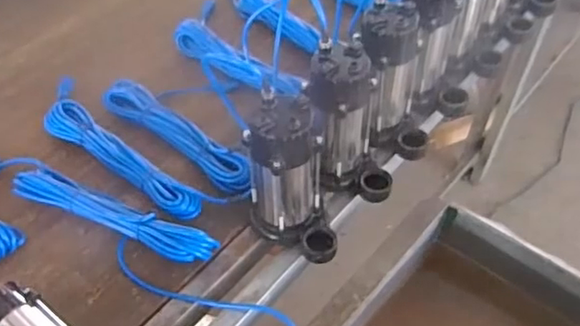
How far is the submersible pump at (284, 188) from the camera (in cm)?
82.7
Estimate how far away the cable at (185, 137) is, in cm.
103.2
